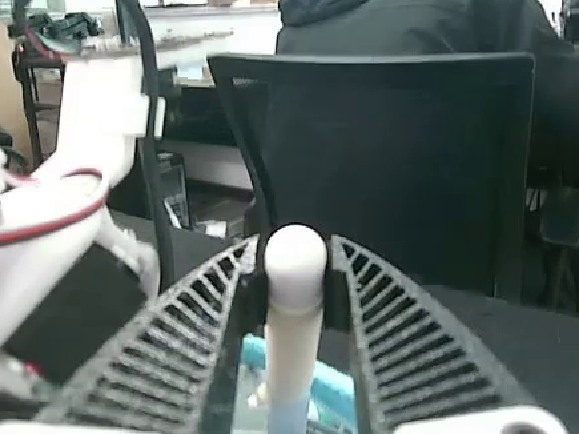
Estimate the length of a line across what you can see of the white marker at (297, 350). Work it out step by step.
Real size: about 1.1 cm
Opposite edges: (268, 350), (317, 350)
Size in pixels = 317 - 268 = 49 px
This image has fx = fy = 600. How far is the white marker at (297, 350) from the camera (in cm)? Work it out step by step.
Distance = focal length * real size / size in pixels = 600 * 1.1 / 49 = 13.5 cm
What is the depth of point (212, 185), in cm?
251.8
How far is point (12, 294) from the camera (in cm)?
15.2
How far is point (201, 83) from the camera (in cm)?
236.0
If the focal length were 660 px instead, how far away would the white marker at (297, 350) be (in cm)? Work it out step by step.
Distance = focal length * real size / size in pixels = 660 * 1.1 / 49 = 14.8 cm
